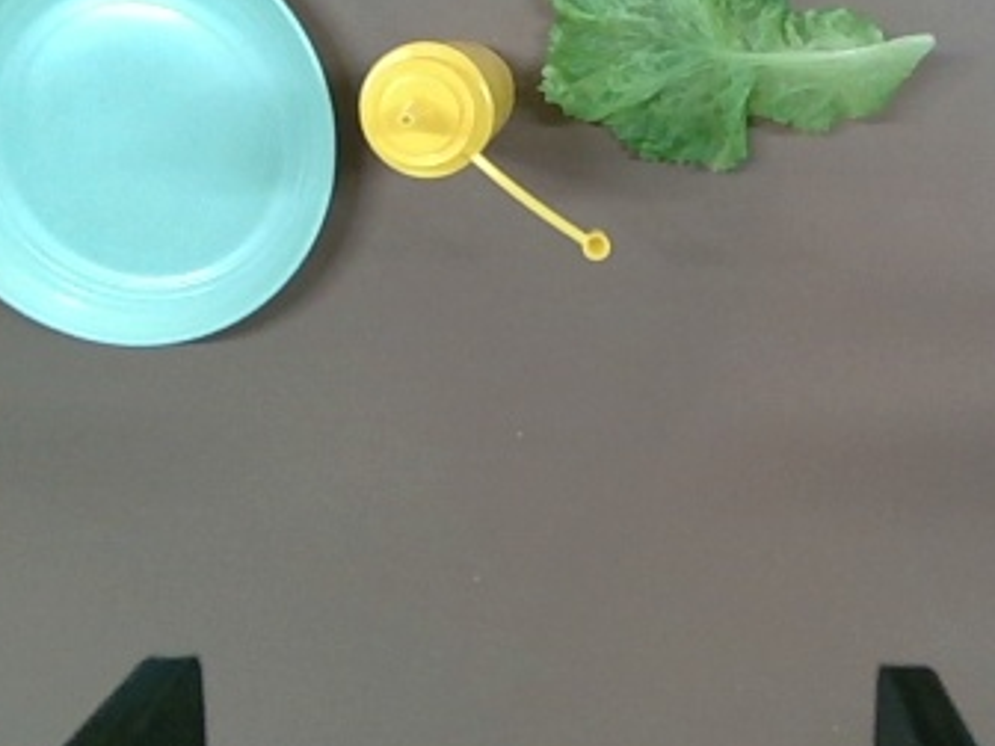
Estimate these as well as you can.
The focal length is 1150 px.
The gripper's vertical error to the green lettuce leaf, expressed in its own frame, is 12 centimetres up.
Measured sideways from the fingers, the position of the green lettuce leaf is 4 centimetres right.
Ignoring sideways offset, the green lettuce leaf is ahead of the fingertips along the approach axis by 37 centimetres.
